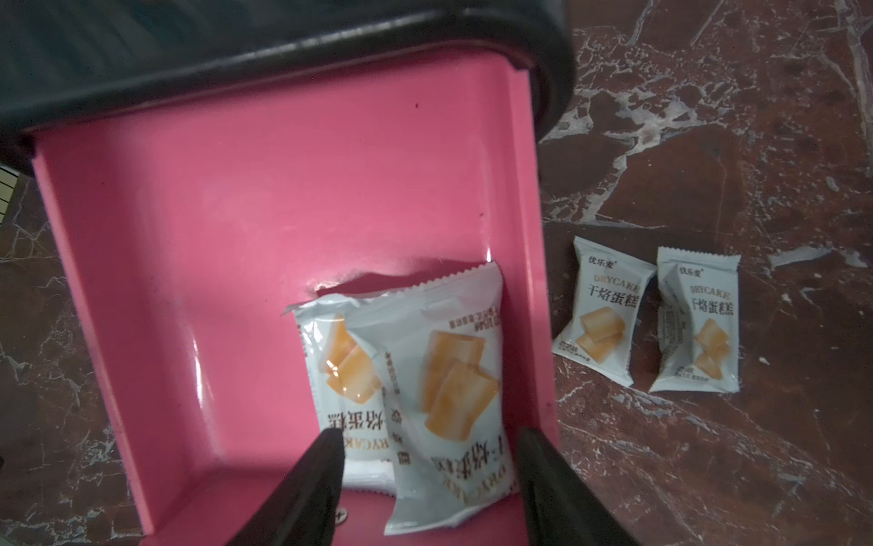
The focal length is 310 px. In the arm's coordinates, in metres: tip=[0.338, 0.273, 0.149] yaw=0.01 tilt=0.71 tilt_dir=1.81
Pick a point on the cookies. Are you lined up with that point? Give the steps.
Cookies: at (453, 378)
Spot straight below the gripper: (433, 439)
Gap right in the picture ≈ 0.007 m
Gap up in the picture ≈ 0.018 m
Picture right, in the arm's axes = (cos(yaw), sin(yaw)) = (cos(0.01), sin(0.01)) = (1.000, 0.010)
Picture up, in the arm's axes = (-sin(yaw), cos(yaw)) = (-0.010, 1.000)
Move = gap right × picture right + gap up × picture up = 0.007 × (1.000, 0.010) + 0.018 × (-0.010, 1.000) = (0.007, 0.018) m
Target = tip + move = (0.338, 0.273) + (0.007, 0.018) = (0.345, 0.291) m
Length of the move = √(0.007² + 0.018²) = 0.019 m
Lined up (within 0.02 m)? 0.019 < 0.02, so yes
